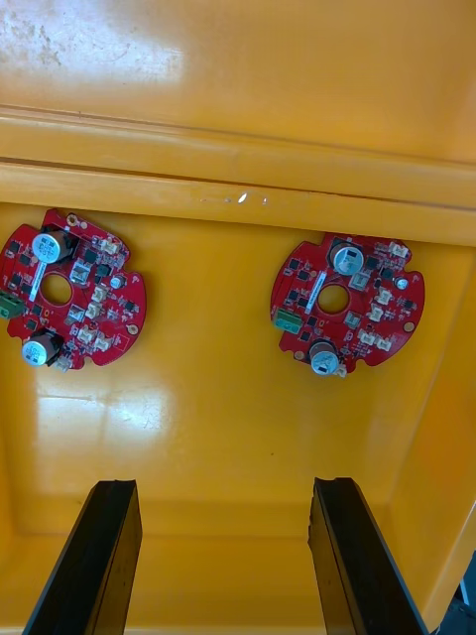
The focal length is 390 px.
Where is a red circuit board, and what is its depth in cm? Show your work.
Position in the image: (381, 272)
Opposite edges: (271, 299), (422, 311)
Apparent size = √((422 - 271)² + (311 - 299)²) = 151 px
Physical size ≈ 9.2 cm
Depth = focal length · physical size / apparent size = 390 · 9.2 / 151 = 23.8 cm
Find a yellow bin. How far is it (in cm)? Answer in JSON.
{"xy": [238, 541], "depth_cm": 32.0}
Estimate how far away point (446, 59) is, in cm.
19.8
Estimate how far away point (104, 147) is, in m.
0.15
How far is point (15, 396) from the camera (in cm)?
26.2
